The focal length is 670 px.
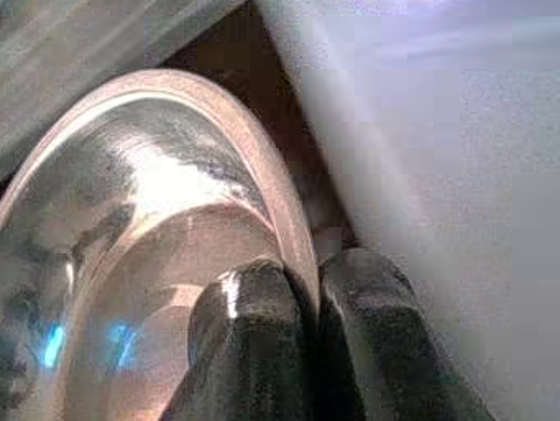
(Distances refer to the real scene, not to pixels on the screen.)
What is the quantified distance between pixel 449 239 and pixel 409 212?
0.016 meters

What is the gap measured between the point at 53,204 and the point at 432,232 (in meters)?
0.101

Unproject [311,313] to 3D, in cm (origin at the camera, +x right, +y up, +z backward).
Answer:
(0.4, -1.4, -8.8)

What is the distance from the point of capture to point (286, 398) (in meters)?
0.066

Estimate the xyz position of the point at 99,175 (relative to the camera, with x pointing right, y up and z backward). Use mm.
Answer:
(-48, 9, -175)

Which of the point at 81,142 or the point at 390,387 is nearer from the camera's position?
the point at 390,387

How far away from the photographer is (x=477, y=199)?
16.6 cm

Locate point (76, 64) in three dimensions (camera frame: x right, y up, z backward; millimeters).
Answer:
(-154, 109, -503)

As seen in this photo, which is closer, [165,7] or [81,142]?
[81,142]

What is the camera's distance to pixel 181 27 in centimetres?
44.3

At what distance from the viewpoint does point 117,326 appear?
0.595ft

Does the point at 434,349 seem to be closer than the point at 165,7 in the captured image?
Yes

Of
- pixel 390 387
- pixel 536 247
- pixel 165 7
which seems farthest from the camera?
pixel 165 7

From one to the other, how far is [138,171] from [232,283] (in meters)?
0.090

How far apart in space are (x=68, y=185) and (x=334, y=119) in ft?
0.307

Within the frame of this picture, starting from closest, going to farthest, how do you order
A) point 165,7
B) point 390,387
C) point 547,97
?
point 390,387 < point 547,97 < point 165,7

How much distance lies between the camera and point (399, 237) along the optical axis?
17.1cm

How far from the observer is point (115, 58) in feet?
1.509

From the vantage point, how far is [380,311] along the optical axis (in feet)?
0.249

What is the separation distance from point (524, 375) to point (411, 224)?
54 mm

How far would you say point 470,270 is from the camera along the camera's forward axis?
152mm

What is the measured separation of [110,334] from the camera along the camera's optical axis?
0.182 m

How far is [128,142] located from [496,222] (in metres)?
0.090
